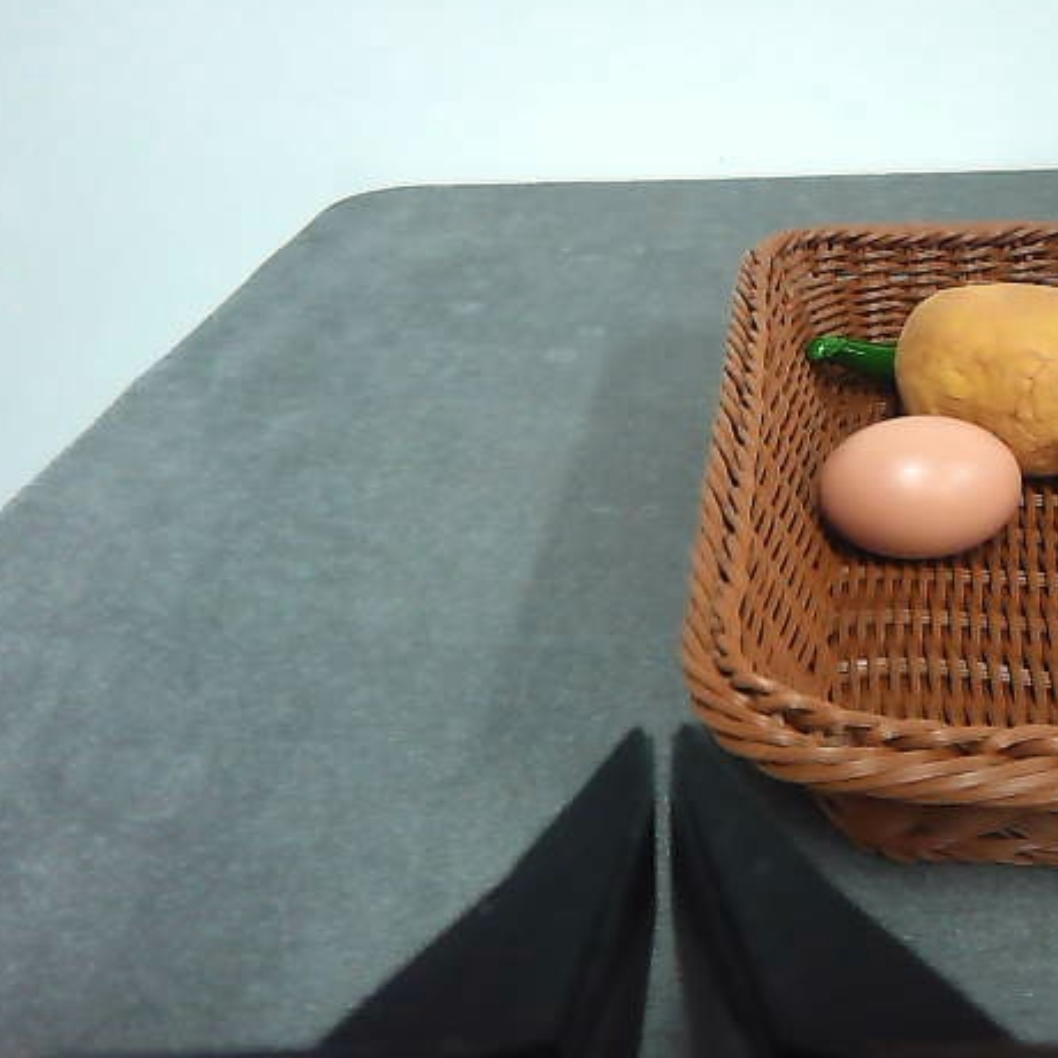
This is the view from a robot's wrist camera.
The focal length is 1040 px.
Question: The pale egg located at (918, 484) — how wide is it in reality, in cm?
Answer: 5.9 centimetres.

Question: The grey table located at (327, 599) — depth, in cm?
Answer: 33.7 centimetres.

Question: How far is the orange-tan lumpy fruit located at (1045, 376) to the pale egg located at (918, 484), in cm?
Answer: 6.0 centimetres.

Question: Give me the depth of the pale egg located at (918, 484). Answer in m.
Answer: 0.300 metres.

